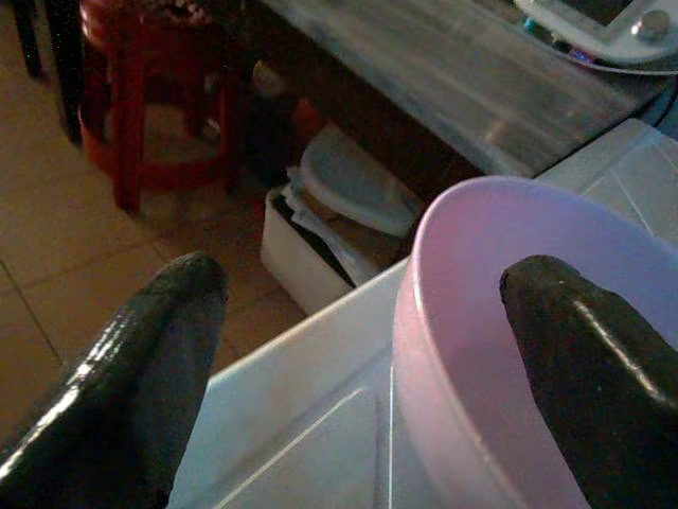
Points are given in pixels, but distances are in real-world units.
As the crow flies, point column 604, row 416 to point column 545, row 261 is 3.6 centimeters.
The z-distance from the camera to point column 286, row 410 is 14.4 centimeters.
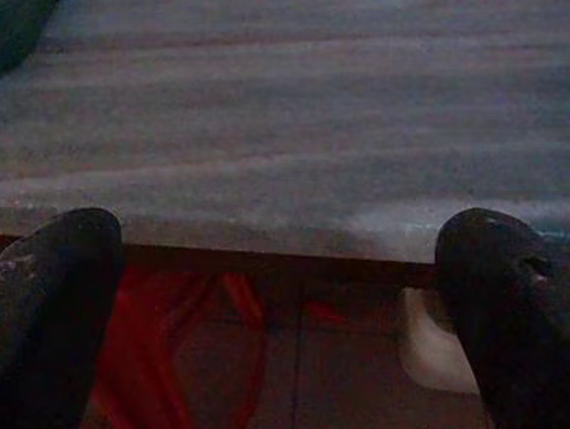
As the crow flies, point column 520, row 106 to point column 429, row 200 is 4.6 centimeters.
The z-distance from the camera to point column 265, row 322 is 92.5 centimeters.
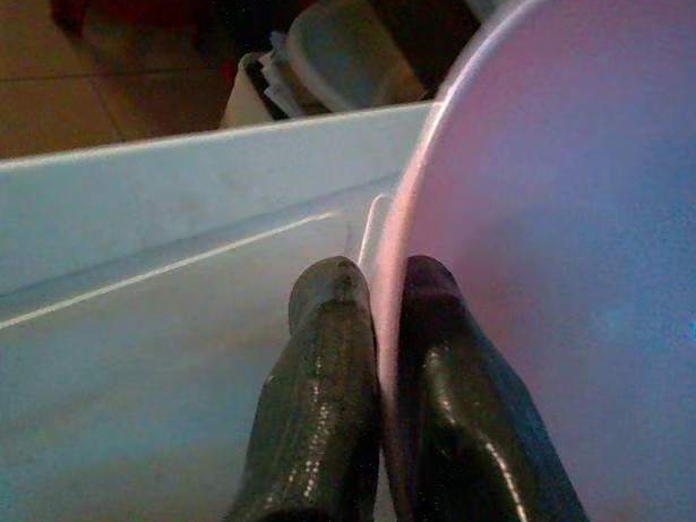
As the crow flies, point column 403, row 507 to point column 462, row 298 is 3.2 centimeters.
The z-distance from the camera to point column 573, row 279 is 13.4 centimeters.
